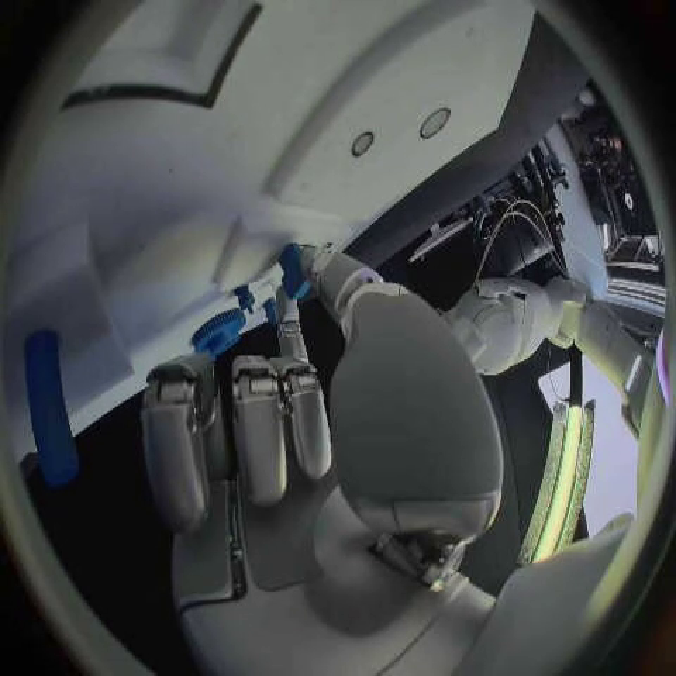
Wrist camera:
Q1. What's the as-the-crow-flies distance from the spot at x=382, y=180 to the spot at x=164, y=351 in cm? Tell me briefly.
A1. ~21.6cm

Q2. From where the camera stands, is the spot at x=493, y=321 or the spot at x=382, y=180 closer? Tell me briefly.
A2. the spot at x=382, y=180

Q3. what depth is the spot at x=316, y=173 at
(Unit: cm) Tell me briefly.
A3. 7.6cm from the camera.

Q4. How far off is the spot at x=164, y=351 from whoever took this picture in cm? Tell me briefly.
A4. 13.4cm, roughly.

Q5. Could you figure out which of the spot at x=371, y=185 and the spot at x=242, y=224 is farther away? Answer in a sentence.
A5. The spot at x=371, y=185 is the more distant one.

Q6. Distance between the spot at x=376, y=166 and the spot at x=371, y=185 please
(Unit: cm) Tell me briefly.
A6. ~1.8cm

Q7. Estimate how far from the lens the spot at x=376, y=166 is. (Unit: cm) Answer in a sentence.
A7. It's 9.5cm away.

